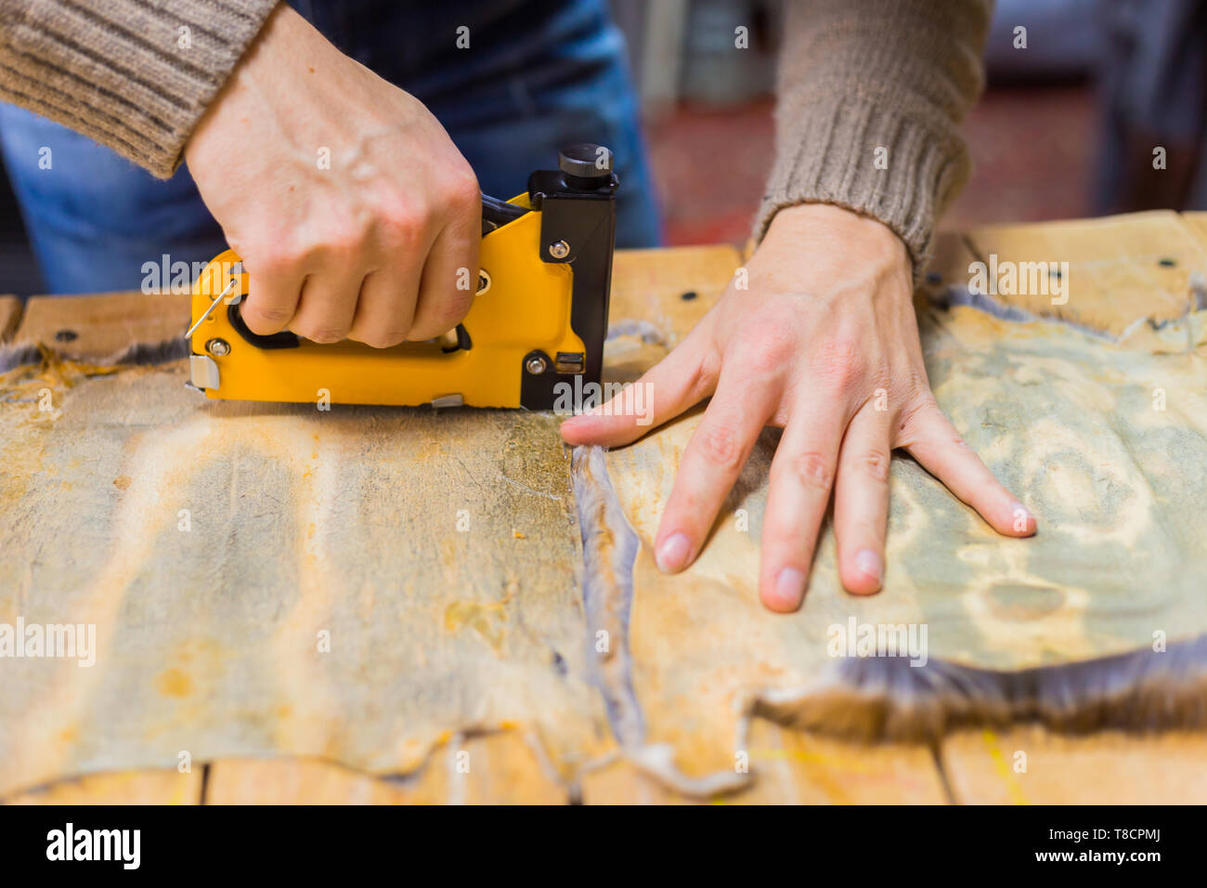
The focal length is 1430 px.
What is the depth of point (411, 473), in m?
0.566
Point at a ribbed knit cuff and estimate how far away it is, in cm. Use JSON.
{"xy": [858, 173], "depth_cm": 62.7}
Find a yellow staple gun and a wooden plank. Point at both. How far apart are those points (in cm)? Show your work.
Yellow staple gun: at (483, 350), depth ~ 58.6 cm
Wooden plank: at (793, 774), depth ~ 46.2 cm
Offset in the image plane ~ 18.3 cm
Depth offset = 58.6 - 46.2 = 12.4 cm
Total distance = sqrt(offset in the image plane**2 + depth offset**2) = sqrt(18.3**2 + 12.4**2) = 22.1 cm
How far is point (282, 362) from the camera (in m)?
0.583
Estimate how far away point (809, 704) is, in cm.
47.7
